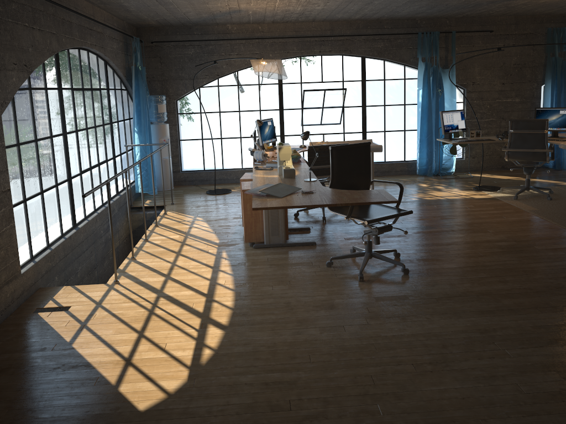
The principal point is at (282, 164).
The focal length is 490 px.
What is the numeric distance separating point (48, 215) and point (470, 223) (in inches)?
597

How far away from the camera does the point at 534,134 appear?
602cm

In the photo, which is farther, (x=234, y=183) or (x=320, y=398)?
(x=234, y=183)

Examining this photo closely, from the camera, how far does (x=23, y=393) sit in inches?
98.2

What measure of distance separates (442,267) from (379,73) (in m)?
16.2

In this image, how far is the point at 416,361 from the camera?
264 centimetres

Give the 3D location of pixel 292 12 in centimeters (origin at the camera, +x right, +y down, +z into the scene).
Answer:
(12, -208, 667)

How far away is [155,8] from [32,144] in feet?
87.4

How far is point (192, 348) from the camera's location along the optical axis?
2.87 metres

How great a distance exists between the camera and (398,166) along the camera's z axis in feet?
26.6

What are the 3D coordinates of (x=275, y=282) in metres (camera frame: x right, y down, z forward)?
(-0.06, 0.92, 3.80)

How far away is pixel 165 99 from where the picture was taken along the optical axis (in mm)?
7542

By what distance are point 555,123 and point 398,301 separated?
4.23m

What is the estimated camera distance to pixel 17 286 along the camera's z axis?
3532 mm

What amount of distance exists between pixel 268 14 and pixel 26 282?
15.0 feet

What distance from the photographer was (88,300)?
3.61m

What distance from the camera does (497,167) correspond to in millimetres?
8202

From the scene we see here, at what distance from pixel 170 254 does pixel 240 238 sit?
0.74 meters

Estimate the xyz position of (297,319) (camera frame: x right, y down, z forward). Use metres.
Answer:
(0.09, 1.01, 3.18)

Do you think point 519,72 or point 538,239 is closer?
point 538,239

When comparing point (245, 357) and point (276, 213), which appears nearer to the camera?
point (245, 357)

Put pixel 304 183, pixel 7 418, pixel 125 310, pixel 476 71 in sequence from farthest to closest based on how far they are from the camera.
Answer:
pixel 476 71 → pixel 304 183 → pixel 125 310 → pixel 7 418

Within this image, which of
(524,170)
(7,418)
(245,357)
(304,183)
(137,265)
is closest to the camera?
(7,418)
